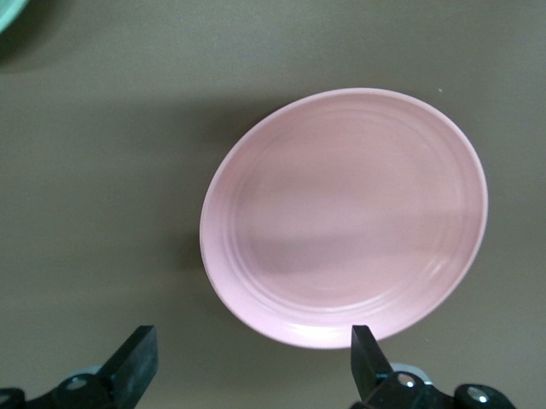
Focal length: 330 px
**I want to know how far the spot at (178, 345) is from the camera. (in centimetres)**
It's 28.5 cm away.

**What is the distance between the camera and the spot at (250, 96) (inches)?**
Approximately 8.3 in.

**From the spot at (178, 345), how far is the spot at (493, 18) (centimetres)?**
Around 33.3 cm, point to point.

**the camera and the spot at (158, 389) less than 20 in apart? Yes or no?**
yes

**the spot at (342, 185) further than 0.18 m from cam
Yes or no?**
yes

